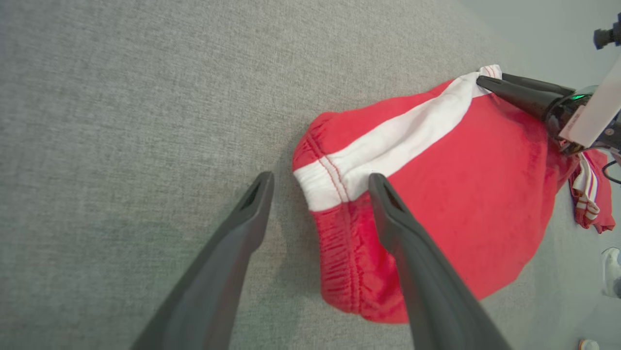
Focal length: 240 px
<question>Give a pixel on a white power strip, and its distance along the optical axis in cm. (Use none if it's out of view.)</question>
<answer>none</answer>
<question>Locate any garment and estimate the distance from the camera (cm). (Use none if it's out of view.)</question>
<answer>(461, 194), 17 centimetres</answer>
